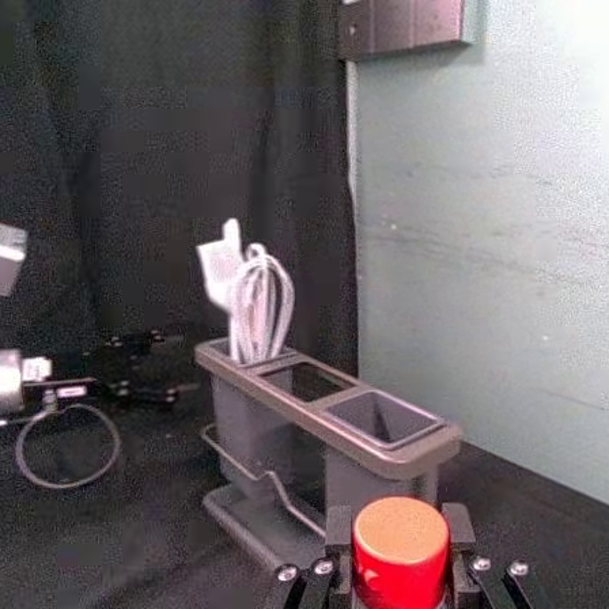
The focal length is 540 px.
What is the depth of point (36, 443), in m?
0.59
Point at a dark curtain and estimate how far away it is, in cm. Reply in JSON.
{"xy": [143, 163], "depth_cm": 88.0}
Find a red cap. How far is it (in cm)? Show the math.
Pixel: (398, 555)
Endpoints: (354, 558), (449, 558)
Span in the image = 449 - 354 = 95 px
True span ~ 2.5 cm
Depth = focal length * true span / span in the image = 540 * 2.5 / 95 = 14.2 cm
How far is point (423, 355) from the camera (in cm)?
103.4
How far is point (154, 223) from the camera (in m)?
0.92
